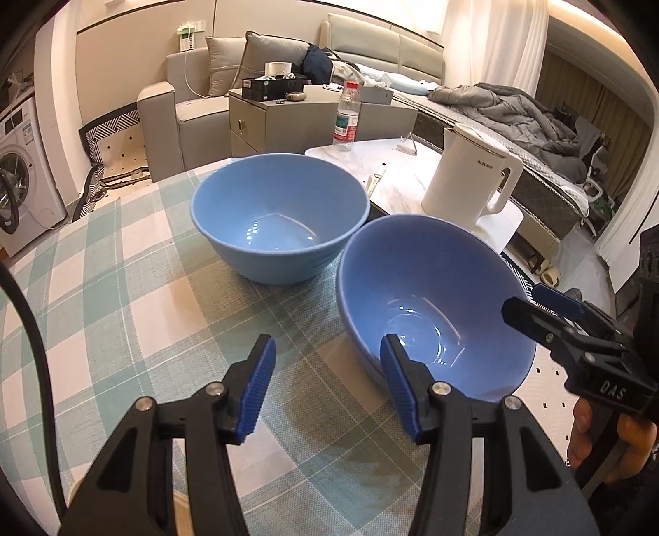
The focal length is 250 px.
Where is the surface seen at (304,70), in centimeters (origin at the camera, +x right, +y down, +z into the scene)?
(-13.7, -122.7, 115.6)

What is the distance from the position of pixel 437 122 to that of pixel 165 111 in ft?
4.759

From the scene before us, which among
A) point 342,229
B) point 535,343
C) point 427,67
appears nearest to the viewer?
point 535,343

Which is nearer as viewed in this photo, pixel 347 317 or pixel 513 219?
pixel 347 317

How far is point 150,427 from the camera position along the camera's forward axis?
5.0 cm

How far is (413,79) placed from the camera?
83.59 inches

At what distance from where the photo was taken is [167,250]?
0.267 m

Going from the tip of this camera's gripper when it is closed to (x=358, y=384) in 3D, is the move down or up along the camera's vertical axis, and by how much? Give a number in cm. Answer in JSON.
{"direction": "down", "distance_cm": 6.1}

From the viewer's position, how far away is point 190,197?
1.118 feet

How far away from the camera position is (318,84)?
1175 mm

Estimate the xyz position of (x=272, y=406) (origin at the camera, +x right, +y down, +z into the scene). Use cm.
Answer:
(-4.5, 10.7, 18.1)

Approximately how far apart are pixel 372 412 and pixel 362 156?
28.18 inches

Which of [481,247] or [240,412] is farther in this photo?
[481,247]

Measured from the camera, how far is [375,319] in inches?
8.61

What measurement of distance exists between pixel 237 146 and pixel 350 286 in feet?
3.217

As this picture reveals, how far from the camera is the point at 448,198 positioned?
490mm

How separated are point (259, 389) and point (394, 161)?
0.803 m

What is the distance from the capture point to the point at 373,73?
1.441 meters

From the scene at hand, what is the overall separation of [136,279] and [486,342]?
0.372m

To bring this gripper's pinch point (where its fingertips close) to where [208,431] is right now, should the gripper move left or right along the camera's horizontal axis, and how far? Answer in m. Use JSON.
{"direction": "left", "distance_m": 0.032}

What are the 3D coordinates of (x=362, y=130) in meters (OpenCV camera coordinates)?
(0.133, -0.547, 0.846)

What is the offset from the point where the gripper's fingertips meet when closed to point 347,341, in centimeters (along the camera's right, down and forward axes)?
(1.8, 2.8, 9.9)

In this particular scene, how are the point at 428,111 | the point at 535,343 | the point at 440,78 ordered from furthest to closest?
the point at 440,78, the point at 428,111, the point at 535,343

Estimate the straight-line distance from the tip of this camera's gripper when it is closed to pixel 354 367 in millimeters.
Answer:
99

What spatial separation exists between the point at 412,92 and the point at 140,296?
7.726ft

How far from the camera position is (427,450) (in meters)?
0.165
